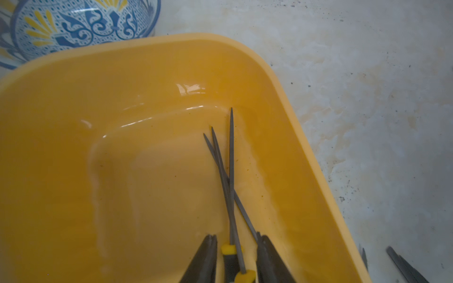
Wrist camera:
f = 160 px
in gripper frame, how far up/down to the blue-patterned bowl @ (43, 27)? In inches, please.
up 4.4
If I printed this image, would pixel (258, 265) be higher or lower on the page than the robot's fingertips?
lower
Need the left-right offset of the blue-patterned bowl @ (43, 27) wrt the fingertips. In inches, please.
left 6.2
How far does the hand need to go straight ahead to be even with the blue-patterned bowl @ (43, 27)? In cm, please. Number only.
9.9
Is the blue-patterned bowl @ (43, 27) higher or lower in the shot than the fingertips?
higher
